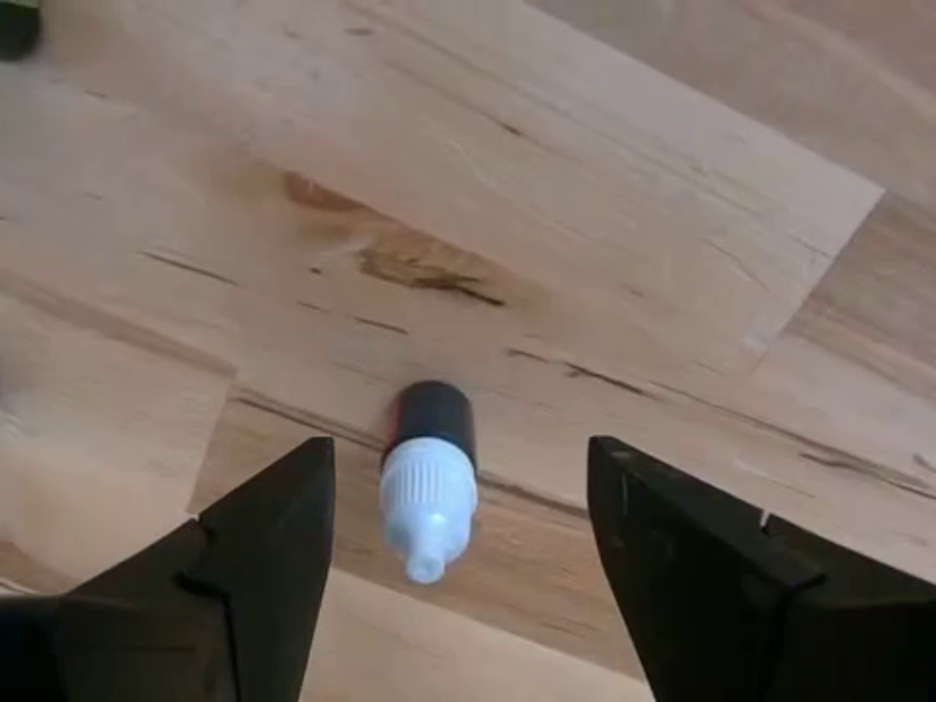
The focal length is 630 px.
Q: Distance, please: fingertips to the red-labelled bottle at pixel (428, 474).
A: 8 millimeters
